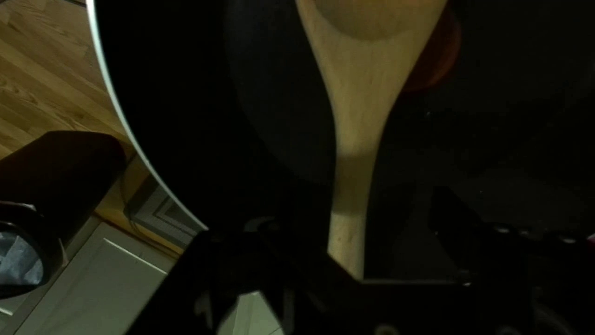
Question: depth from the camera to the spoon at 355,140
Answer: 0.159 m

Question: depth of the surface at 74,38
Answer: 1.068 m

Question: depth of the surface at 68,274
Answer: 1.253 m

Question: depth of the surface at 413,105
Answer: 0.189 m

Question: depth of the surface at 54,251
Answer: 0.903 m

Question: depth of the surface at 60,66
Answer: 1.116 m

